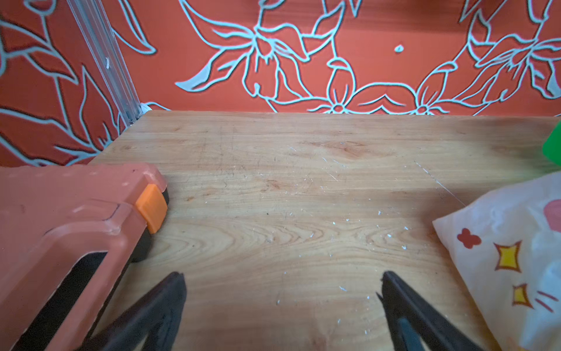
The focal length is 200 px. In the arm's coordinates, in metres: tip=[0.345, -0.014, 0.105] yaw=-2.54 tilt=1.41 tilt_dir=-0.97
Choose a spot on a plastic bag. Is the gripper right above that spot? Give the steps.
Plastic bag: pixel (499, 237)
Where the gripper would land: (281, 345)
Offset right in the image ~ 0.170 m
Offset up in the image ~ 0.048 m
Image right, in the arm's axes = (cos(yaw), sin(yaw)) = (cos(-2.54), sin(-2.54)) = (-0.824, -0.566)
Image up, in the arm's axes = (-sin(yaw), cos(yaw)) = (0.566, -0.824)
Move = offset right * image right + offset up * image up = 0.170 * (-0.824, -0.566) + 0.048 * (0.566, -0.824) = (-0.113, -0.136) m
Target = tip + move = (0.345, -0.014) + (-0.113, -0.136) = (0.232, -0.150) m
Distance to move = sqrt((-0.113)**2 + (-0.136)**2) = 0.177 m
Lined up (within 0.02 m)? 0.177 >= 0.02, so no
